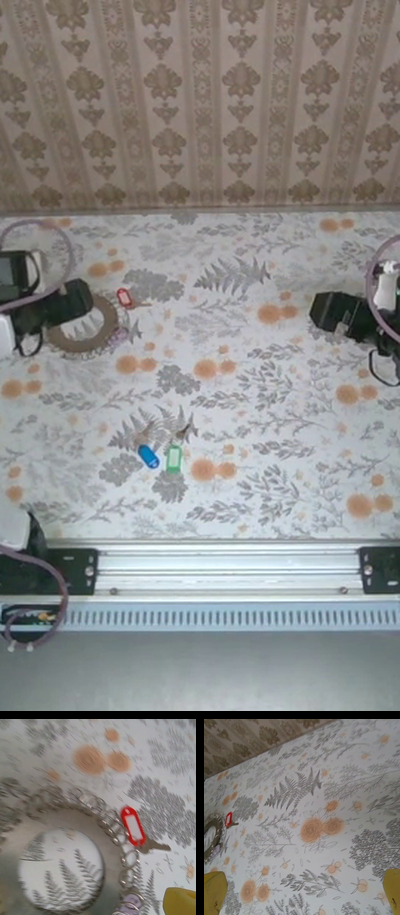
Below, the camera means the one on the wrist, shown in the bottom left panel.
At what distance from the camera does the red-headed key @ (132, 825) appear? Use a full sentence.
From the viewpoint of this photo, the red-headed key @ (132, 825) is 22.2 cm away.
